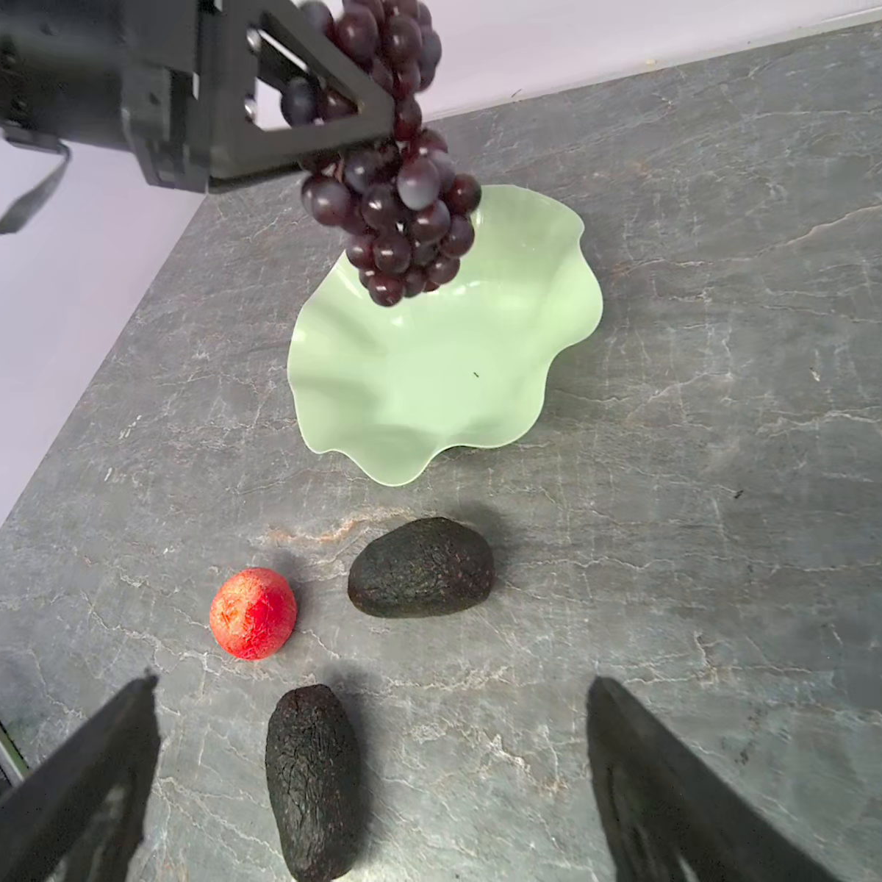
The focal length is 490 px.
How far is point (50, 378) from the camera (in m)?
0.71
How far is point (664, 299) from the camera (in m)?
0.33
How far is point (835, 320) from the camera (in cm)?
27.2
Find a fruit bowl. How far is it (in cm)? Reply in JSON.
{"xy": [414, 378], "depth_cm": 39.5}
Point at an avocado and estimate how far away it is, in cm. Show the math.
Location: (423, 571)
Opposite edges: (349, 574), (493, 561)
Apparent span = √((493 - 349)² + (574 - 561)²) = 145 px
Physical span ≈ 8.5 cm
Distance from the camera = focal length × physical span / apparent span = 490 × 8.5 / 145 = 28.7 cm
